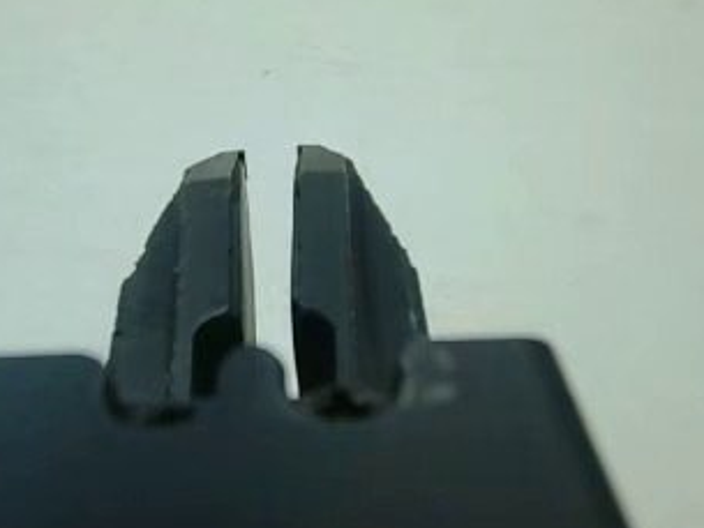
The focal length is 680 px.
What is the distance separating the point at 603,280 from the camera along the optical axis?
0.885 ft

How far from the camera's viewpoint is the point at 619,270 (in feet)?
0.903

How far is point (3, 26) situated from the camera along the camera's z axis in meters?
0.363

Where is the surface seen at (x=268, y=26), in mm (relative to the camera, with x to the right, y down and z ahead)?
(-49, -141, 394)

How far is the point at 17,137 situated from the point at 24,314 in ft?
0.358

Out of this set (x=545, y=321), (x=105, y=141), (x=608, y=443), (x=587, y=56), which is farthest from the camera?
(x=587, y=56)

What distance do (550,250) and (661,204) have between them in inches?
2.54

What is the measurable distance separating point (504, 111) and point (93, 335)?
22.9 cm

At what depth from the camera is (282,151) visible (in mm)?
306

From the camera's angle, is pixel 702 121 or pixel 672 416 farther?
pixel 702 121

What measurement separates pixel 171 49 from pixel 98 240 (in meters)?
0.157

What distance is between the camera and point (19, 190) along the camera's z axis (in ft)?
0.878

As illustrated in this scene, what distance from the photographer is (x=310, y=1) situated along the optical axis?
424 mm

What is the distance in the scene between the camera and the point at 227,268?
0.085 meters

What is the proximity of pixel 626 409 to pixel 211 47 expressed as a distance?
0.272 metres

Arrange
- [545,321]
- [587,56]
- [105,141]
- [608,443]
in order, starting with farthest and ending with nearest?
[587,56] → [105,141] → [545,321] → [608,443]

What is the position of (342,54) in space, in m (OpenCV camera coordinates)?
(-0.005, -0.119, 0.379)

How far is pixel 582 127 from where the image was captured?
346 millimetres

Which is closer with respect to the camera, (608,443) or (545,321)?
(608,443)

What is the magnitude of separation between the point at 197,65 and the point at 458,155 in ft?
0.480

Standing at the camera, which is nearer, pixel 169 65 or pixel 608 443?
pixel 608 443

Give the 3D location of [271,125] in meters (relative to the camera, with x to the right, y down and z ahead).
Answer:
(-0.038, -0.066, 0.320)

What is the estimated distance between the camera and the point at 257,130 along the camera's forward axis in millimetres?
317
